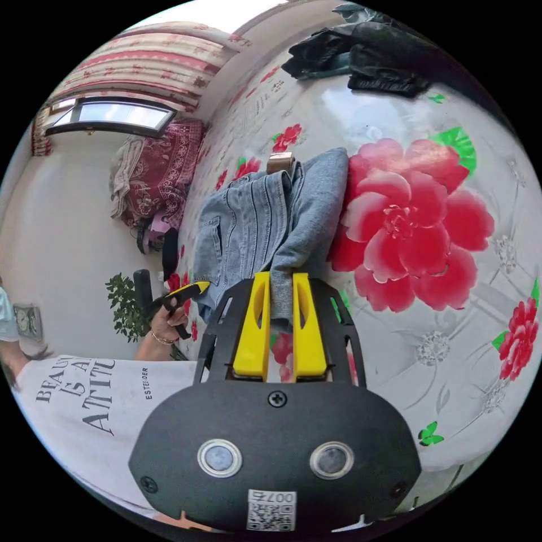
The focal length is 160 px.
### Compute the depth of the spot at (390, 159) in camera coordinates. Tell me briefly.
0.114 m or so.

### In this picture, how far from the camera is the spot at (215, 183)? Tell me briefly.
Roughly 0.518 m.

### How far off is the spot at (172, 190) from whoever took this picture? Answer in a sentence.
The depth is 0.870 m.

### How far back from the lens is the spot at (174, 247)? Tell me briefly.
0.928 m from the camera.

### From where this photo was taken, how far away is the spot at (335, 194)? Tell me briefly.
About 0.129 m.

### Would the spot at (171, 218) be more than 2 m from the camera in this shot? Reply YES or NO.
NO

### Does the spot at (384, 375) fall at a range of less than 0.052 m from the camera? Reply YES or NO.
NO

### From the spot at (172, 190), how far is the spot at (335, 194)? Tell me briefly.
Looks like 1.169 m.

